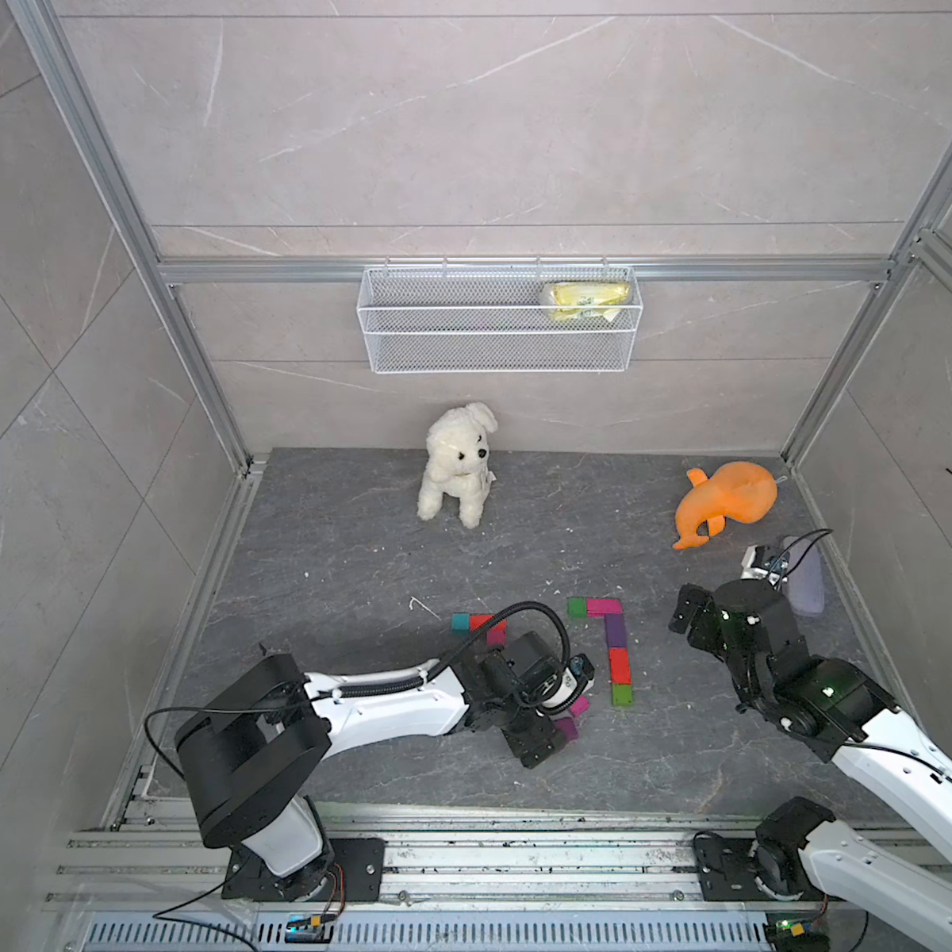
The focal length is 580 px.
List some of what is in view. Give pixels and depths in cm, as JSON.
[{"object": "white wire mesh basket", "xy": [412, 306], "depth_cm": 93.8}, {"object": "white plush dog", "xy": [458, 454], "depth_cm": 98.7}, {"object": "yellow packet in basket", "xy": [573, 300], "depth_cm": 86.8}, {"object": "orange toy watering can", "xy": [740, 492], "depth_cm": 108.2}]
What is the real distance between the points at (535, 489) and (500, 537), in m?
0.14
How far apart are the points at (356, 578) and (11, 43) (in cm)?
83.1
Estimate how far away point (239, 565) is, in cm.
106.8
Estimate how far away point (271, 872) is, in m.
0.61
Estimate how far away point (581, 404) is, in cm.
116.7
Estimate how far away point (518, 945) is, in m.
0.71
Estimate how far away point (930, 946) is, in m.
0.52
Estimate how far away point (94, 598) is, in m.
0.82
